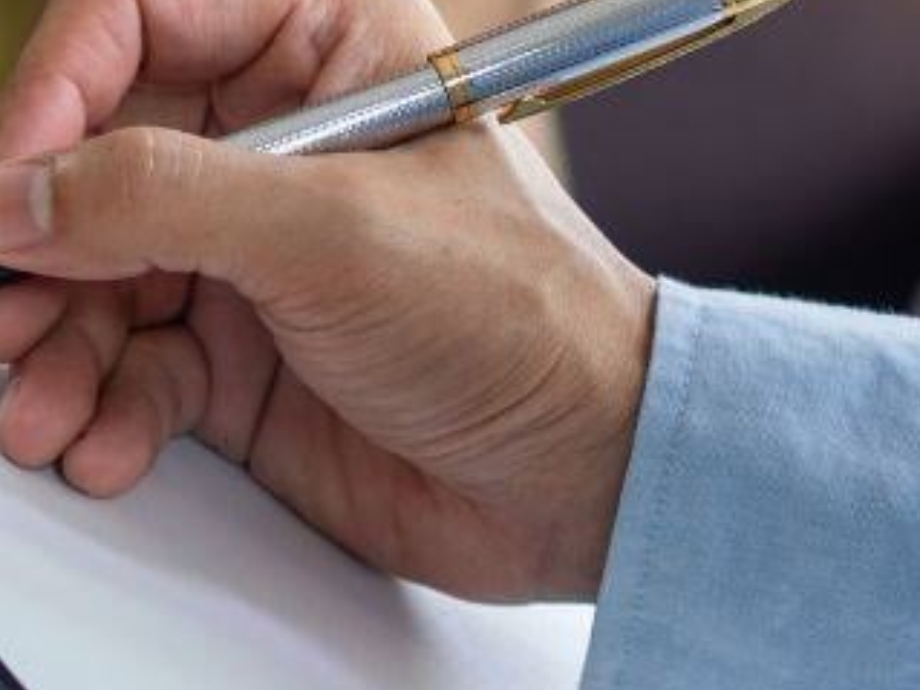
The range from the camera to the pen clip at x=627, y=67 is 0.48 m.
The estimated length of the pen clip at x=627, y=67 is 0.04 m.
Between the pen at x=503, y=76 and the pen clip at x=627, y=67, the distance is 0.02 m.
